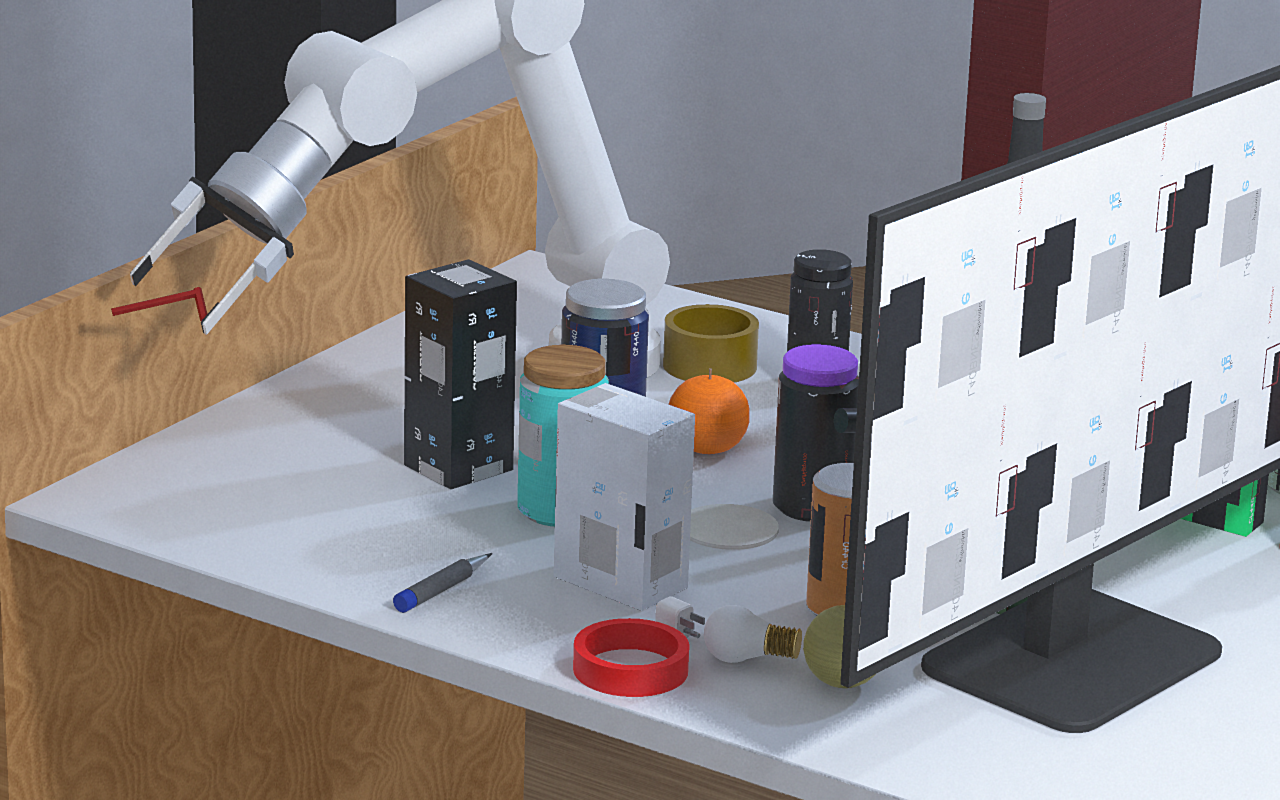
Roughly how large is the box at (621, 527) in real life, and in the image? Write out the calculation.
Actual size ≈ 17.7 cm
Endpoints: (618, 601), (627, 391)
Apparent size = √((627 - 618)² + (601 - 391)²) = 210 px
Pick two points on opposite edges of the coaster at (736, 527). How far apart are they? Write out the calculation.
Actual size ≈ 7.7 cm
Endpoints: (691, 527), (778, 527)
Apparent size = 778 - 691 = 87 px
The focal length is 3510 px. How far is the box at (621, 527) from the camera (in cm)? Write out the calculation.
Distance = focal length × actual size / apparent size = 3510 × 17.7 / 210 = 295.8 cm
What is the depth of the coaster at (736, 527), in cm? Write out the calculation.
Distance = focal length × actual size / apparent size = 3510 × 7.7 / 87 = 310.7 cm
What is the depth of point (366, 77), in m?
3.133
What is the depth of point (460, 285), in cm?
312.1
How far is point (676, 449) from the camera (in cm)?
292.2
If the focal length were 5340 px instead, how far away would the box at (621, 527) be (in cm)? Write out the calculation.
Distance = focal length × actual size / apparent size = 5340 × 17.7 / 210 = 450.1 cm
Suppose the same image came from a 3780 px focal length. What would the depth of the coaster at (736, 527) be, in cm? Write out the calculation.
Distance = focal length × actual size / apparent size = 3780 × 7.7 / 87 = 334.6 cm
